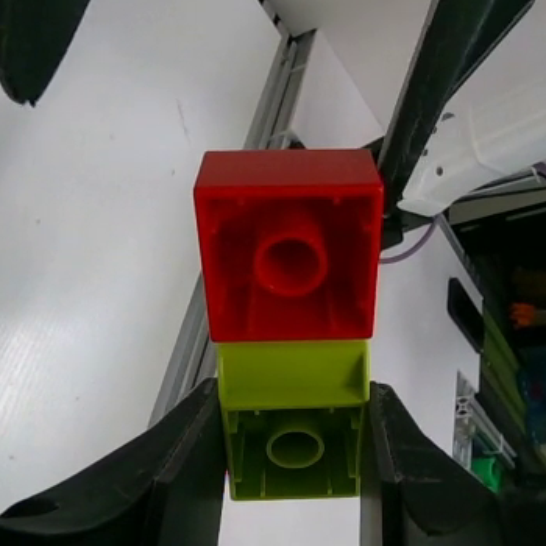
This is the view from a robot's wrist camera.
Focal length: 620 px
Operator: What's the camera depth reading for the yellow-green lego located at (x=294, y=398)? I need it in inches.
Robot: 5.0 inches
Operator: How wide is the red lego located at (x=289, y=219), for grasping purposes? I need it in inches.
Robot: 1.2 inches
